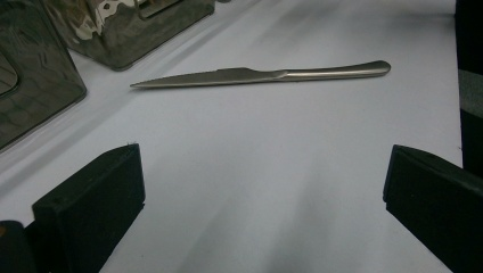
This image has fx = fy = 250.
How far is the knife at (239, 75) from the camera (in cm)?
22.8
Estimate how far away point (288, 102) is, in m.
0.20
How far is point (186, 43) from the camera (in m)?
0.25
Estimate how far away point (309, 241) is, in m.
0.14
